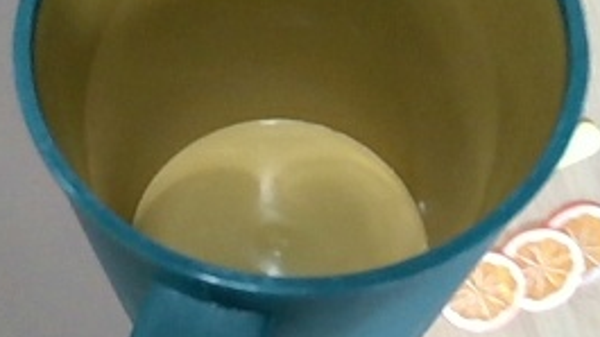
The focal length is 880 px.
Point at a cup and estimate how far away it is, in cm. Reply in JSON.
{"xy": [302, 37], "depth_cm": 19.5}
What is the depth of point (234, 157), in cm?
22.3
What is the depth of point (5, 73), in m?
0.524
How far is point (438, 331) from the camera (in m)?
0.589
